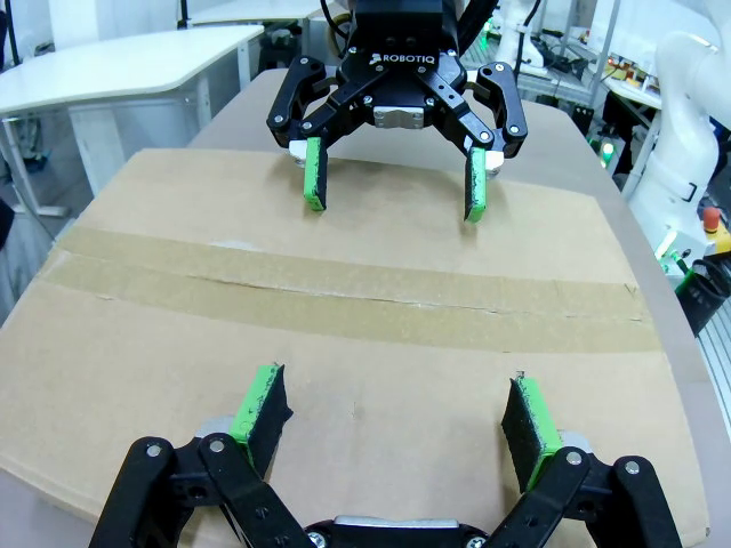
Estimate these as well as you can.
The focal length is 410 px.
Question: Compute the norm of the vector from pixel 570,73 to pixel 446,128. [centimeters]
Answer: 173.3 cm

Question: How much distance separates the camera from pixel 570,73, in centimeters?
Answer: 151.2 cm

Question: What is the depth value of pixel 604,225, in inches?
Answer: 9.6 in

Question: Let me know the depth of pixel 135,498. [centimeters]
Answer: 7.4 cm

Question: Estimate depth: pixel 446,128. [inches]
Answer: 9.5 in

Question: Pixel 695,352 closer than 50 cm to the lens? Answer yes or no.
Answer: yes

